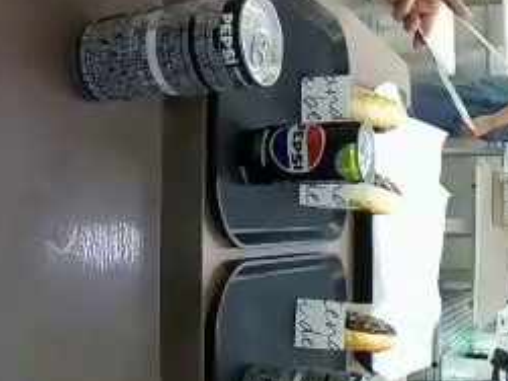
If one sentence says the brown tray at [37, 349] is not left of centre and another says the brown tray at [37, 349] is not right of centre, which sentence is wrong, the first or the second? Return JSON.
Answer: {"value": "the first"}
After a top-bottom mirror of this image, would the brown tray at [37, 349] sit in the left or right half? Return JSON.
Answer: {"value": "left"}
